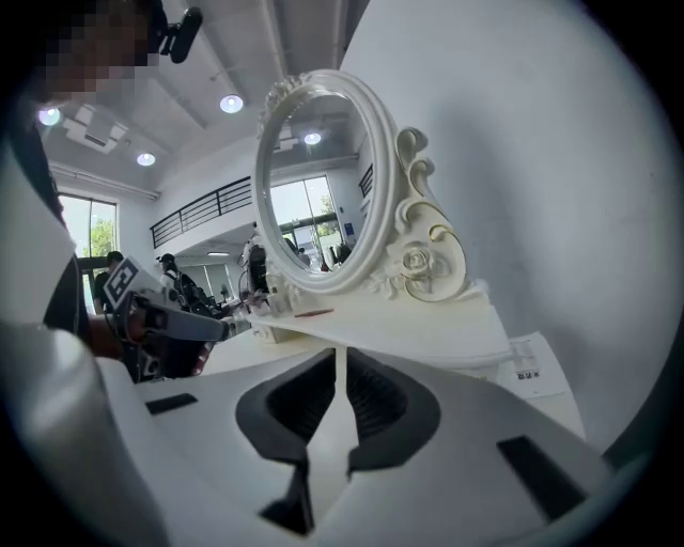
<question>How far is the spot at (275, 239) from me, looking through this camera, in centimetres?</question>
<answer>Depth: 54.6 cm.</answer>
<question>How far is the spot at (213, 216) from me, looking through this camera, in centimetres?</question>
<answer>Depth: 332.1 cm.</answer>
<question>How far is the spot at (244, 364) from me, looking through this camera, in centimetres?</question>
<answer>Depth: 38.0 cm.</answer>
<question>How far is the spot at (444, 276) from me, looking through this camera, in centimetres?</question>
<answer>Depth: 25.1 cm.</answer>
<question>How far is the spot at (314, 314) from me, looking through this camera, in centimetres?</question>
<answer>Depth: 41.6 cm.</answer>
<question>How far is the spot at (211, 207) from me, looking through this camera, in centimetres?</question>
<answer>Depth: 329.0 cm.</answer>
